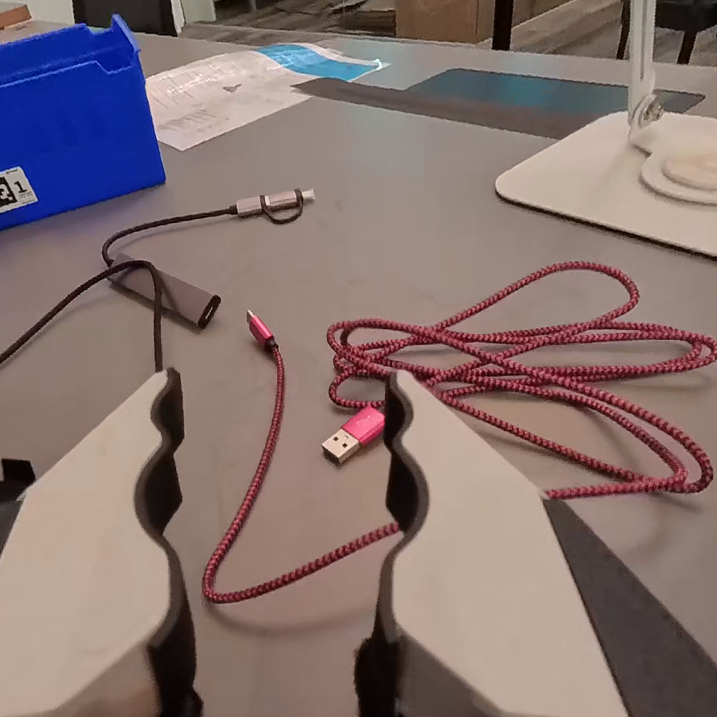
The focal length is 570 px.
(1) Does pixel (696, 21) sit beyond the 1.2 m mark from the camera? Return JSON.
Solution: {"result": true}
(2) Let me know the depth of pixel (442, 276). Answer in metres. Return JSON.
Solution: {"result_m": 0.354}
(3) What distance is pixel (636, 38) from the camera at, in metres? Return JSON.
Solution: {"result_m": 0.409}
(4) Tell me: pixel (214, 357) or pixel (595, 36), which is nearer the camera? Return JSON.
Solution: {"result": "pixel (214, 357)"}
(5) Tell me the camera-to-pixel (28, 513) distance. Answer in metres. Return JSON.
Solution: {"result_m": 0.079}
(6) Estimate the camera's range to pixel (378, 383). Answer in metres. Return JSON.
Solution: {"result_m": 0.285}
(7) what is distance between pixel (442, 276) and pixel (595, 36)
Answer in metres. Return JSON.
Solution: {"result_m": 3.362}
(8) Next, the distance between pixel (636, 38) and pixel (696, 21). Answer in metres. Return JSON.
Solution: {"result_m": 1.723}
